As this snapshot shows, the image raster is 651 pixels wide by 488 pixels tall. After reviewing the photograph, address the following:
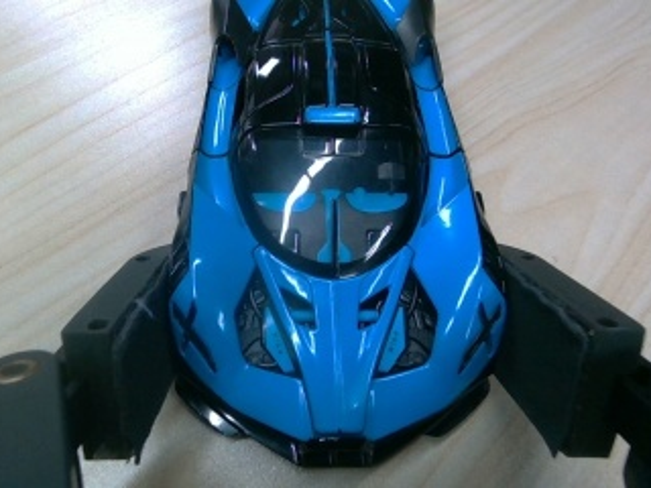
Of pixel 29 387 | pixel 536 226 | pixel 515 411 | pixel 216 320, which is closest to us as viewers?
pixel 29 387

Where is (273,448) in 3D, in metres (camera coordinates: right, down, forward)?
(-0.009, 0.035, 0.075)

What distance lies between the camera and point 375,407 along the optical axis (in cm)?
7.4

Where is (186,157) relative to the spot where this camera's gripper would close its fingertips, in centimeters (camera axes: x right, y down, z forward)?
(-4.2, -3.4, 1.8)

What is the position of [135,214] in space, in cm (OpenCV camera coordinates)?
(-5.4, -0.8, 12.0)

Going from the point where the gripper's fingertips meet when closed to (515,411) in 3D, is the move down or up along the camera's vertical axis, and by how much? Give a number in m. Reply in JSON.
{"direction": "down", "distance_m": 0.030}

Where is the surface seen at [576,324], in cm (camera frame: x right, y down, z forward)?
(3.7, 1.2, 6.8)

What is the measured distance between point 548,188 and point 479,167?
2.0cm

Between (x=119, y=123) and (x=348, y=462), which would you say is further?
(x=119, y=123)

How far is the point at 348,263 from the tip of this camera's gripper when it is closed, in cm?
3.4

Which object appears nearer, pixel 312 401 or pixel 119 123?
pixel 312 401

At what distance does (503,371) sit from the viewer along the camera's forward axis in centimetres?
8.7

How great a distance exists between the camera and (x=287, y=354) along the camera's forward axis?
0.075m

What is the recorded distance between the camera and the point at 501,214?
5.11 inches

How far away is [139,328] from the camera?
6.7cm

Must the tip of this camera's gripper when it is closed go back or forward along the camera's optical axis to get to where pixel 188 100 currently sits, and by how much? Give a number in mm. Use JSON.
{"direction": "forward", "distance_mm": 30}

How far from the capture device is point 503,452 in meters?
0.097

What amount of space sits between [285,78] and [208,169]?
2.5cm

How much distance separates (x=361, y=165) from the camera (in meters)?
0.086

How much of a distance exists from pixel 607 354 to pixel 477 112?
104 mm

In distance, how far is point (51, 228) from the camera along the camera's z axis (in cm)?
11.6

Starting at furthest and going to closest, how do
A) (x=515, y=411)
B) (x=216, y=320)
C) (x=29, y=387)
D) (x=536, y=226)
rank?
(x=536, y=226)
(x=515, y=411)
(x=216, y=320)
(x=29, y=387)

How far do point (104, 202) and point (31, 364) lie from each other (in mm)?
73

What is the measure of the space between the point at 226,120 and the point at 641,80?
15.3 cm

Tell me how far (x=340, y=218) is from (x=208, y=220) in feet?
0.081

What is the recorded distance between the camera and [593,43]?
17.3 cm

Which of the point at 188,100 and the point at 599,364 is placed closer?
the point at 599,364
